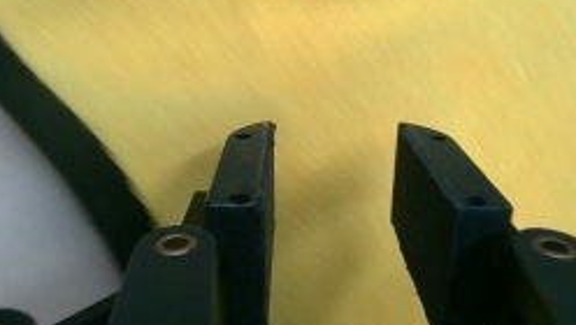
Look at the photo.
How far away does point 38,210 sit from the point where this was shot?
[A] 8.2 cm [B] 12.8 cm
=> [B]
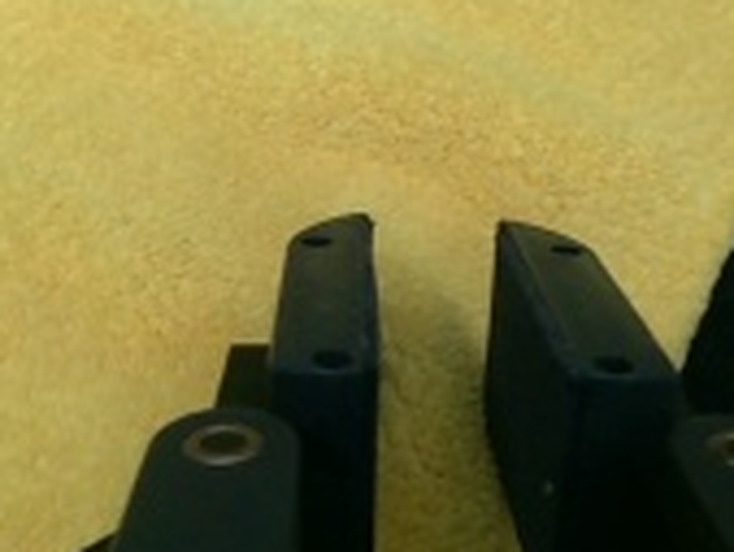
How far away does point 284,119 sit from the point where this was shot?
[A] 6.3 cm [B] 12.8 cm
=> [B]
